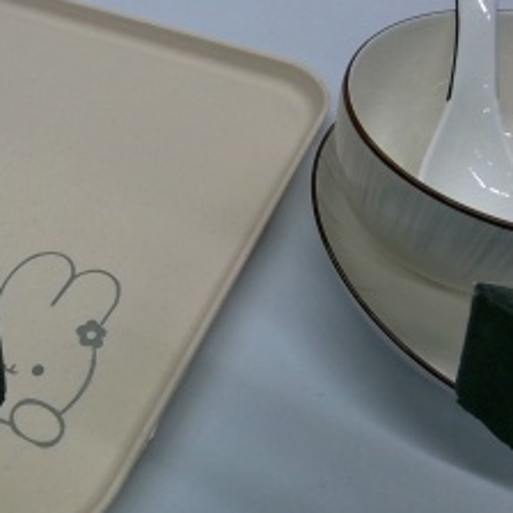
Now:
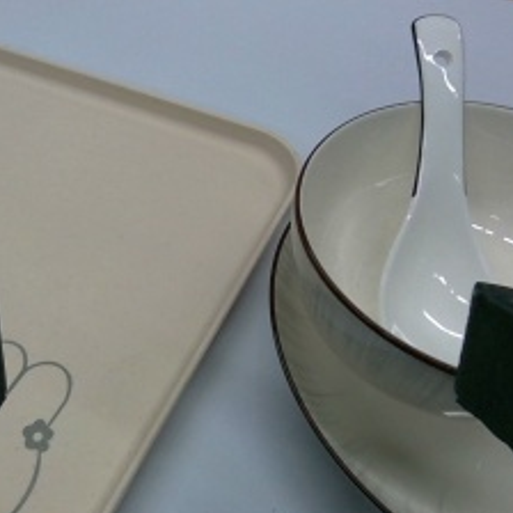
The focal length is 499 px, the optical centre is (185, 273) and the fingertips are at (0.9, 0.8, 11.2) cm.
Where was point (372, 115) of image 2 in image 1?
[411, 22]
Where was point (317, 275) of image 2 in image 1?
[371, 154]
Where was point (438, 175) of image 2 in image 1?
[471, 84]
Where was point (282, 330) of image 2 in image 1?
[328, 231]
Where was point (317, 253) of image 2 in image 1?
[371, 136]
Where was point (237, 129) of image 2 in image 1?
[262, 62]
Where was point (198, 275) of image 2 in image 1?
[234, 194]
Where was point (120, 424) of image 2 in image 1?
[170, 321]
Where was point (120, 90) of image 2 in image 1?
[144, 27]
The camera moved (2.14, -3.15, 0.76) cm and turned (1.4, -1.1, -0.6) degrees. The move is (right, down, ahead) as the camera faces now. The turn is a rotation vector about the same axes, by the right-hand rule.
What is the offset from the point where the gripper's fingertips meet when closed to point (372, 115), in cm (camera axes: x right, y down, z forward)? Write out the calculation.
Same point in image 1: (411, 22)
Lens distortion: small
Corrected for the turn = (411, 22) rotated by (-1.4, 1.1, 0.6) degrees = (422, 37)
Disparity in y = 37 - 115 = -78 px
Pixels from centre = 37 - 273 = -236 px
Depth = (focal length · move down - pixels from centre · move ahead) / disparity = (499 · (-3.15) - (-236) · 0.76) / (-78) = (-1571.85 - (-179.36)) / (-78) = -1392.49 / (-78) = 17.9 cm
Right of the camera = (x - centre x) · depth / focal length = (372 - 185) · 17.9 / 499 = 6.7 cm
Down from the camera = (y - centre y) · depth / focal length = (115 - 273) · 17.9 / 499 = -5.7 cm
From the fingertips = (right, down, depth) - fingertips = (6.7, -5.7, 17.9) - (0.9, 0.8, 11.2) = (5.8, -6.5, 6.7) cm
Between the fingers? no
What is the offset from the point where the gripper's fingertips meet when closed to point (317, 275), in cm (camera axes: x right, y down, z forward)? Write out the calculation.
Same point in image 1: (371, 154)
Lens distortion: small
Corrected for the turn = (371, 154) rotated by (-1.4, 1.1, 0.6) degrees = (382, 168)
Disparity in y = 168 - 275 = -107 px
Pixels from centre = 168 - 273 = -105 px
Depth = (focal length · move down - pixels from centre · move ahead) / disparity = (499 · (-3.15) - (-105) · 0.76) / (-107) = (-1571.85 - (-79.8)) / (-107) = -1492.05 / (-107) = 13.9 cm
Right of the camera = (x - centre x) · depth / focal length = (317 - 185) · 13.9 / 499 = 3.7 cm
Down from the camera = (y - centre y) · depth / focal length = (275 - 273) · 13.9 / 499 = 0.1 cm
From the fingertips = (right, down, depth) - fingertips = (3.7, 0.1, 13.9) - (0.9, 0.8, 11.2) = (2.8, -0.7, 2.7) cm
Between the fingers? no
